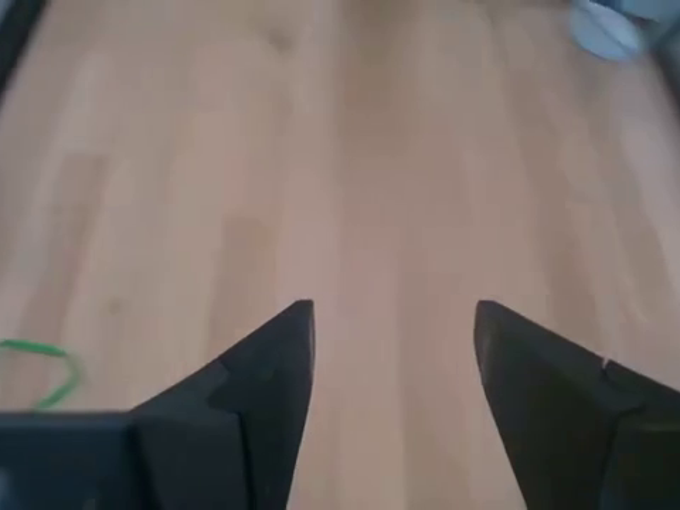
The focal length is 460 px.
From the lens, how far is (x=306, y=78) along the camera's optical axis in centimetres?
44.9

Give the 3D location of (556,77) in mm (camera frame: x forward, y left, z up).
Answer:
(539, -259, 213)

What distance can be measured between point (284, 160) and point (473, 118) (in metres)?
0.213

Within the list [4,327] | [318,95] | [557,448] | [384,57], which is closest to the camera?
[557,448]

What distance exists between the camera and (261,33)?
465 mm

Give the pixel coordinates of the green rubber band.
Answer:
(20, 371)

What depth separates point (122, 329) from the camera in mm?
306

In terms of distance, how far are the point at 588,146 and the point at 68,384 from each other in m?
0.529

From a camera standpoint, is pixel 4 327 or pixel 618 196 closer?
pixel 4 327

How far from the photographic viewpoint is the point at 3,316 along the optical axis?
0.963ft

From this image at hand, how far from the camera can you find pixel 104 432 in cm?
3.5

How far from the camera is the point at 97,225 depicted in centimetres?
33.5

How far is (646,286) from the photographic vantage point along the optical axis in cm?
42.3

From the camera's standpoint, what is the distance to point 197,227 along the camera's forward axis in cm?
35.2

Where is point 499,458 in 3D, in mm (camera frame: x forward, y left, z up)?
(321, -113, -143)

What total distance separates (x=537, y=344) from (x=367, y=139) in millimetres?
372

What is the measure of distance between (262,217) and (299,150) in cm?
7.8
